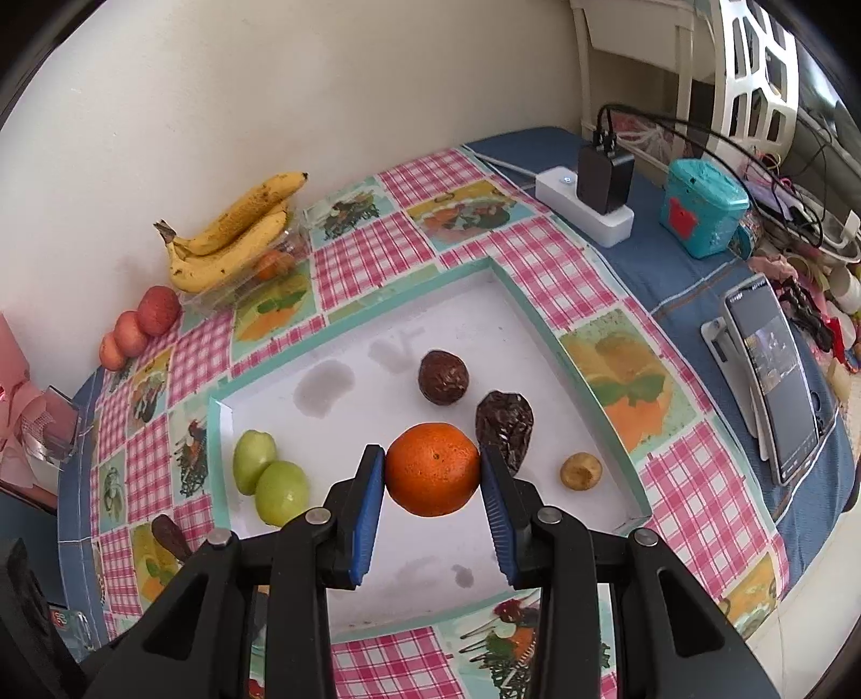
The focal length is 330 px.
If the camera moved only as far as the orange located at x=431, y=464 is away, would it still fall short of the small brown round fruit located at x=581, y=471?
Answer: yes
If someone named the wrong side of the orange located at x=431, y=464 for the small brown round fruit located at x=581, y=471 from the camera's view, which side would the error say: right or left?
Answer: left
Reading this photo left to right like a line of text, which comes first, the orange located at x=431, y=464 or the small brown round fruit located at x=581, y=471?
Answer: the orange
Suppose a depth-based mist overlay is applied to the picture. Which of the orange located at x=431, y=464 or the dark brown wrinkled fruit located at x=444, y=377 would be hidden more by the mist?
Answer: the dark brown wrinkled fruit
